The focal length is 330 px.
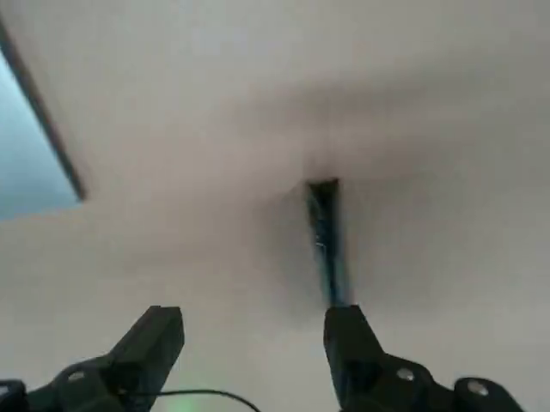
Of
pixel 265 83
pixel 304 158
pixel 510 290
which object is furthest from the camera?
pixel 510 290

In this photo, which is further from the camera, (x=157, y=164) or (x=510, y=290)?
(x=510, y=290)

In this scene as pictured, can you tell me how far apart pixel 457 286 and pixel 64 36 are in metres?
0.43

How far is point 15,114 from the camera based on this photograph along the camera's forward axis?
28.3 centimetres

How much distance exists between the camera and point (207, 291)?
371 millimetres

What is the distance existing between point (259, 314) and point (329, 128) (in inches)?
8.84

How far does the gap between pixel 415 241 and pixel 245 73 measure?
22.2 centimetres

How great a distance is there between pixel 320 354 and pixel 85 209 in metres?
0.31

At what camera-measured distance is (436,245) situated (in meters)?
0.33

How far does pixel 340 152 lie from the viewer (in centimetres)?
28.9

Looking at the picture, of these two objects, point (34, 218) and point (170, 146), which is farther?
point (34, 218)

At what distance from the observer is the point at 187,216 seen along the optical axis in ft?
1.08

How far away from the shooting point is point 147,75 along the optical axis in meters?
0.27

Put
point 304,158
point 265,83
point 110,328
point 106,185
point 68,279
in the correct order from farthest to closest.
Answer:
point 110,328, point 68,279, point 106,185, point 304,158, point 265,83

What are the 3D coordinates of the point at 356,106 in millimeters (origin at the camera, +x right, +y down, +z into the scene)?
(64, -84, 271)

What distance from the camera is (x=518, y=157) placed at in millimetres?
281

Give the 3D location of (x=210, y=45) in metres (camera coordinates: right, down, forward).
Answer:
(-0.053, -0.128, 0.257)

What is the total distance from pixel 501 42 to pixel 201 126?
0.24m

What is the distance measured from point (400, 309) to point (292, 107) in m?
0.25

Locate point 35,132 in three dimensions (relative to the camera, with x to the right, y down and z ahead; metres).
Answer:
(-0.213, -0.068, 0.290)

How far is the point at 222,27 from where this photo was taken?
251 millimetres

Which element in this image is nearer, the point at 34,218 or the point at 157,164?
the point at 157,164

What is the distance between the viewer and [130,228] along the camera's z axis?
0.34 meters
